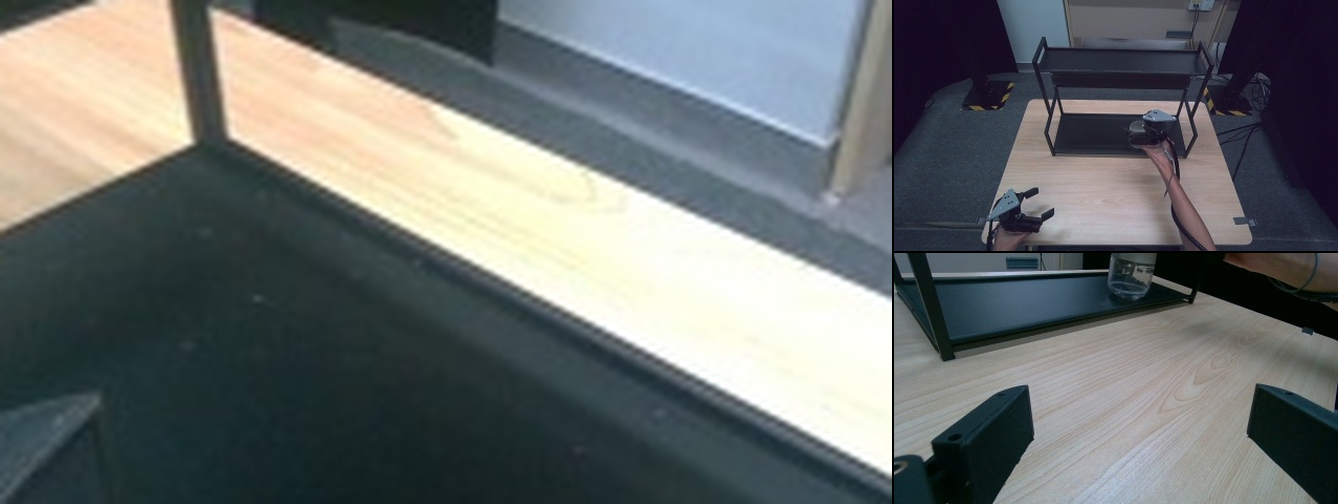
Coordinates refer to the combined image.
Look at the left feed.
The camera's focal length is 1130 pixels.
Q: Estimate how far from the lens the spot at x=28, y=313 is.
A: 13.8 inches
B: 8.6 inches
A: A: 13.8 inches
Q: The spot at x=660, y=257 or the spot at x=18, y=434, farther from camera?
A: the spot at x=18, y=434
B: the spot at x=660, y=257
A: B: the spot at x=660, y=257
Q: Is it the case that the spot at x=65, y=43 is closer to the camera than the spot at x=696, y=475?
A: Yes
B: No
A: B: No
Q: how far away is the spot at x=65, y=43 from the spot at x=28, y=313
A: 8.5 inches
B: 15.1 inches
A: A: 8.5 inches
